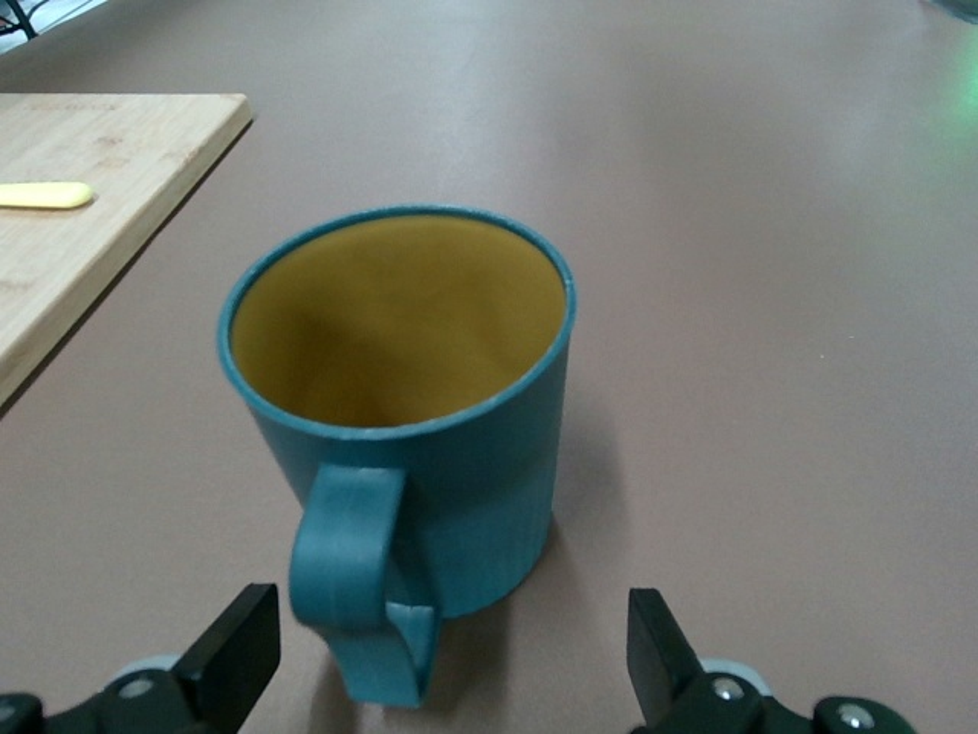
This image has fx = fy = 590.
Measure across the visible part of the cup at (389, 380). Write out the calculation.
Real size ≈ 12.5 cm
Opposite edges: (352, 697), (410, 206)
Size in the image = √((410 - 352)² + (697 - 206)²) = 494 px
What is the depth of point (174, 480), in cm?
21.5
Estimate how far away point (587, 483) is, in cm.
20.8
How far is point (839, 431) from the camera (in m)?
0.221
